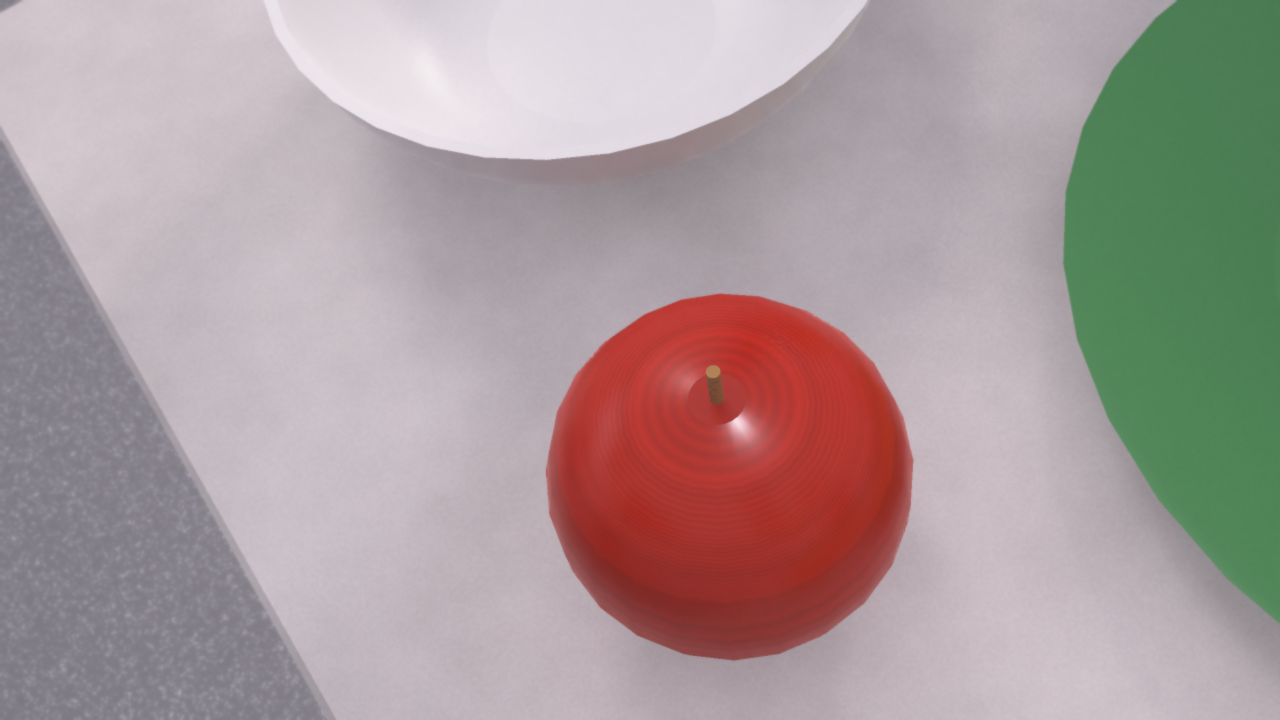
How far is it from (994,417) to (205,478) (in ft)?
0.611

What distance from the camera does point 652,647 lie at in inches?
10.95

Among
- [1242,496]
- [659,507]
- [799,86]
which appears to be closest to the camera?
[659,507]

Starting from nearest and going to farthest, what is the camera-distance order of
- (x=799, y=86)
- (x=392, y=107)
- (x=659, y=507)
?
(x=659, y=507)
(x=799, y=86)
(x=392, y=107)

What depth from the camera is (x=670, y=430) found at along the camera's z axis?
0.752 ft

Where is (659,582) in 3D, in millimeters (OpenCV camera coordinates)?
(3, 40, 231)

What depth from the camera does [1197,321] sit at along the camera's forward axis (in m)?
0.288

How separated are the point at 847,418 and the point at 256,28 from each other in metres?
0.238

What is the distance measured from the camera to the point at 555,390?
1.021 feet

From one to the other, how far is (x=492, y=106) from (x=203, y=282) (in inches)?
3.52

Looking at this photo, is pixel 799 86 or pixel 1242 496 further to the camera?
pixel 799 86

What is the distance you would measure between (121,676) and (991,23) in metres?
0.833

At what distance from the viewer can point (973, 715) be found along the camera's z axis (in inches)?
10.37

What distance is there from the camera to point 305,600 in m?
0.293

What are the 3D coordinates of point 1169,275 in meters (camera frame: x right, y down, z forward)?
(0.120, -0.019, 0.294)

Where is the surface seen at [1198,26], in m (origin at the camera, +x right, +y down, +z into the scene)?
(0.139, -0.083, 0.323)

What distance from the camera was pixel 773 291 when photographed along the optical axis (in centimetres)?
31.7

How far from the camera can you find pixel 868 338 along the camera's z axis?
308 millimetres

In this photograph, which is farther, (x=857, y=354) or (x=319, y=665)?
(x=319, y=665)

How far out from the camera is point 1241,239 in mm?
301

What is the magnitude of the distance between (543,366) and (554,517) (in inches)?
2.78

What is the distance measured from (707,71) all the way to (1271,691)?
201mm

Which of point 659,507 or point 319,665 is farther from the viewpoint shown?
point 319,665
